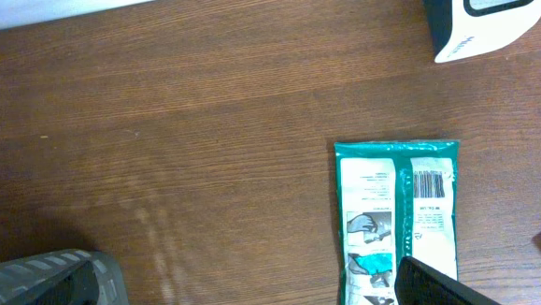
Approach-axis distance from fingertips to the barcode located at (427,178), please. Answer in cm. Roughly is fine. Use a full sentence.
The forward distance from the fingertips along the approach axis to the barcode located at (427,178) is 24 centimetres.

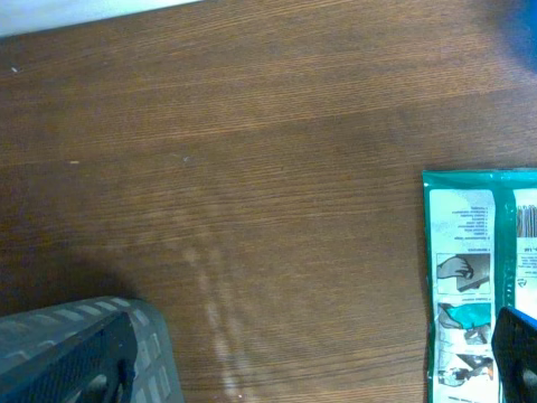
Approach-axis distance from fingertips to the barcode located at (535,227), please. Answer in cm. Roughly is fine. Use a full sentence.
The forward distance from the fingertips along the approach axis to the barcode located at (535,227) is 23 centimetres.

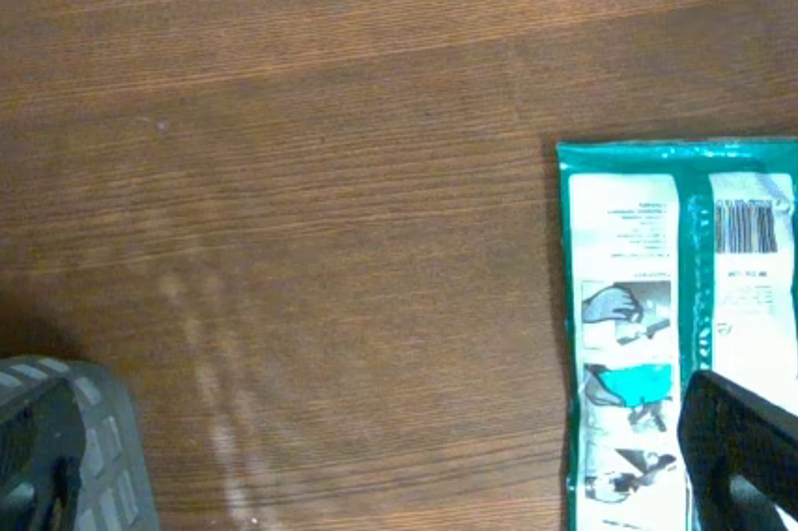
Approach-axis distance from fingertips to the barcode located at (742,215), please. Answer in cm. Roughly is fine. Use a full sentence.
The forward distance from the fingertips along the approach axis to the barcode located at (742,215) is 24 centimetres.

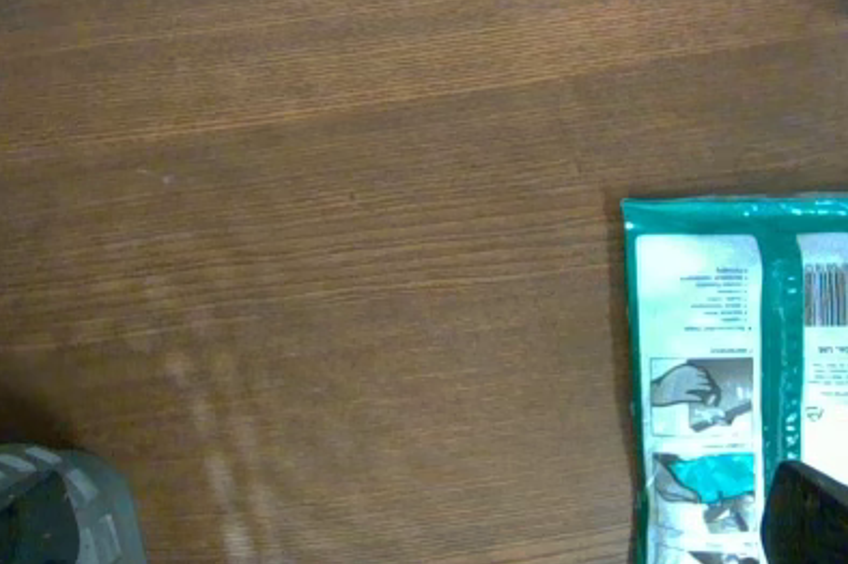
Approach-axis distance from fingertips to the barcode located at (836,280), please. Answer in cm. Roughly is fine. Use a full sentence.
The forward distance from the fingertips along the approach axis to the barcode located at (836,280) is 24 centimetres.

